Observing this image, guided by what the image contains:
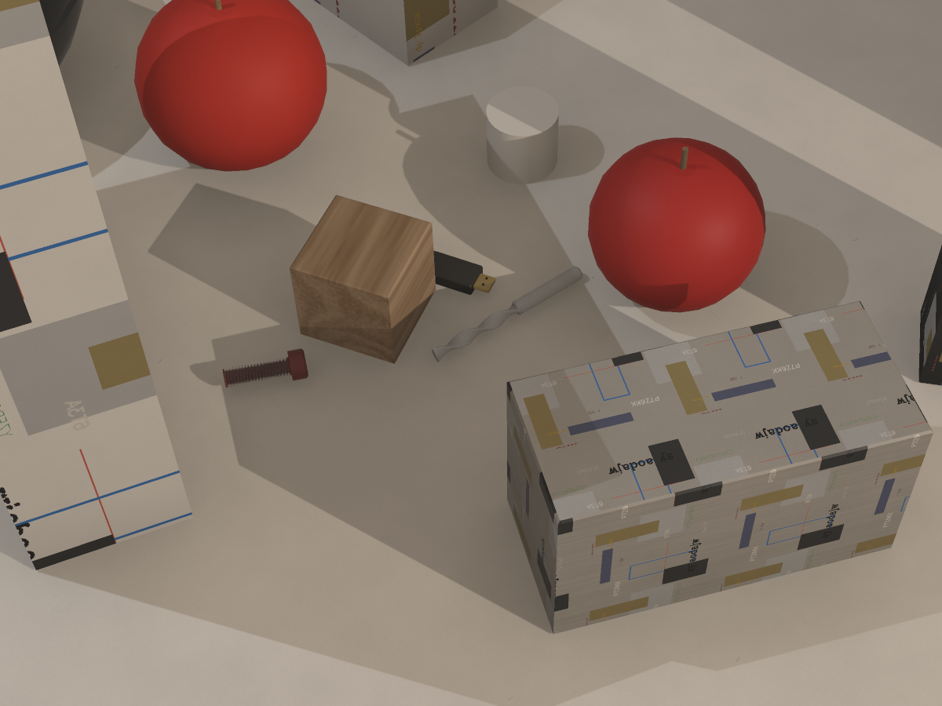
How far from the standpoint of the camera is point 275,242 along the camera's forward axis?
0.689 m

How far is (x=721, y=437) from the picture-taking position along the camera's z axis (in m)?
0.528

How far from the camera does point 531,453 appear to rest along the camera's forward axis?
52.9 centimetres

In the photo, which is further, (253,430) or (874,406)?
(253,430)

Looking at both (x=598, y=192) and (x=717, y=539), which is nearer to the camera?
(x=717, y=539)

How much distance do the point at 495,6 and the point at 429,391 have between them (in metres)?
0.237

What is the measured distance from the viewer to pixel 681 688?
0.555 metres

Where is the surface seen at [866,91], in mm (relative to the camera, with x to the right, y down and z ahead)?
(186, -123, 740)

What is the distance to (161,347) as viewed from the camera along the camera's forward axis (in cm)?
65.4

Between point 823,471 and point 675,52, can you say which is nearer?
point 823,471

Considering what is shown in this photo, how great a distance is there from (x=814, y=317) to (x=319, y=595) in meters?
0.206

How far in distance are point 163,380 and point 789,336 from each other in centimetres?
25.4

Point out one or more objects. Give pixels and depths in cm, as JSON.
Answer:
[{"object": "bolt", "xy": [273, 369], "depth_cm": 63.5}]

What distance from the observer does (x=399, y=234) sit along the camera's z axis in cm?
63.2

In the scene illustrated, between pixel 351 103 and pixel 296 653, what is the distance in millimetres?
287

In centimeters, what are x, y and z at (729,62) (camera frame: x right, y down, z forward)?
(12.4, -13.9, 75.5)

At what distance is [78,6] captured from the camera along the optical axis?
69.6 centimetres

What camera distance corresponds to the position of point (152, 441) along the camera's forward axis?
55.7 cm
